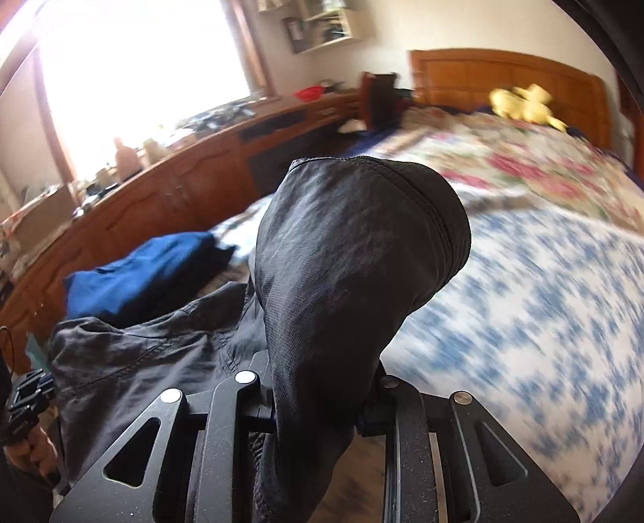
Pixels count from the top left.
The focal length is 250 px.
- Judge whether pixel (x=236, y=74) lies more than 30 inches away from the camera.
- Yes
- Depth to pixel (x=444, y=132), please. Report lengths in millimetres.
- ~932 millimetres
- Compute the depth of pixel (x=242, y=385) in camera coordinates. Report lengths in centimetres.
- ~7.4 centimetres
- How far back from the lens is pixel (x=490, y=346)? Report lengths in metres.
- ~0.225 metres
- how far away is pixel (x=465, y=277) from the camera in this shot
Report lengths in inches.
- ~12.4 inches
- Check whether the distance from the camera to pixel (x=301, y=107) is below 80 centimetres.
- No
